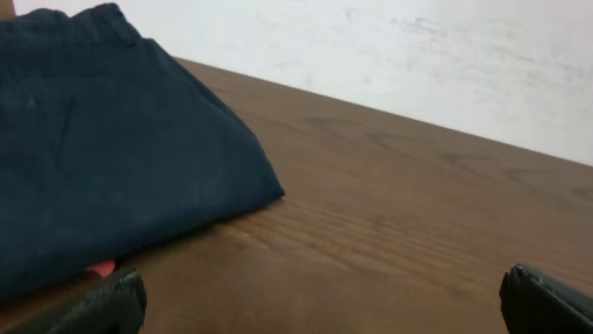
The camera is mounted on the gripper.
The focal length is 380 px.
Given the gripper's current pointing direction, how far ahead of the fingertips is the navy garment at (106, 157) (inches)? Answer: ~6.0 in
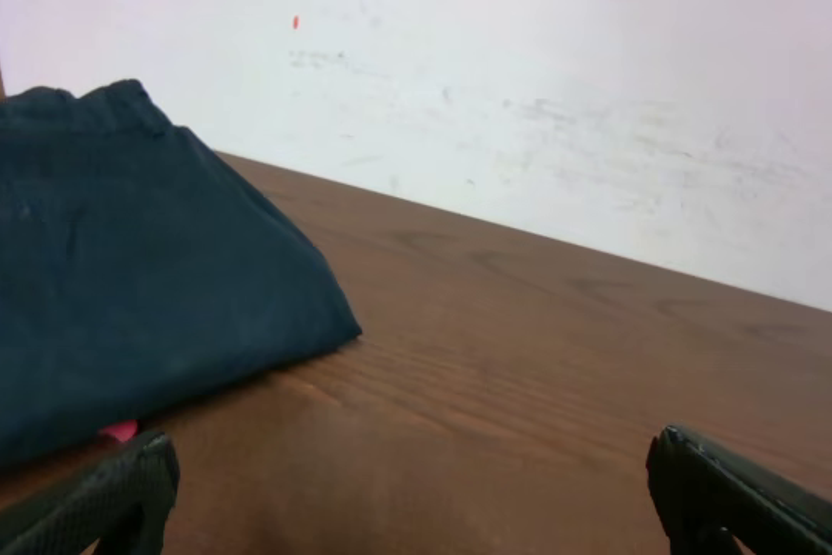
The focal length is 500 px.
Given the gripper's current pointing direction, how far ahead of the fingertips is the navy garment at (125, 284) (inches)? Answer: ~6.0 in
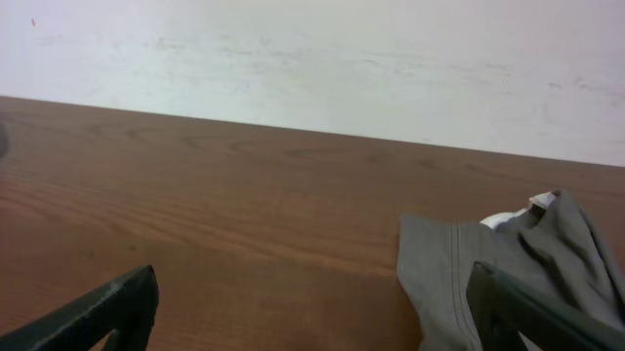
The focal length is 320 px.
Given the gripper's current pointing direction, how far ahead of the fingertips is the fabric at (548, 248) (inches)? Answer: ~7.3 in
